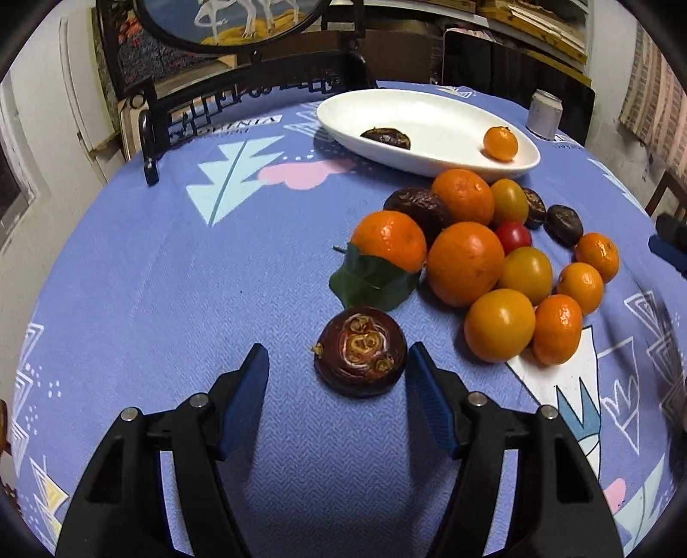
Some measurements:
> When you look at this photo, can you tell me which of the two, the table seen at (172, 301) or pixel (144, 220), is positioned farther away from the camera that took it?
I'd go with pixel (144, 220).
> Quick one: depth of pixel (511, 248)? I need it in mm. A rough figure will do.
About 141 millimetres from the camera.
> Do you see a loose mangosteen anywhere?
yes
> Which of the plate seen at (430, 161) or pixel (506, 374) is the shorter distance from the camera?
The closer one is pixel (506, 374).
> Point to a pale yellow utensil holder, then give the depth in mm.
I'd need a view that shows the pale yellow utensil holder, and this one doesn't.
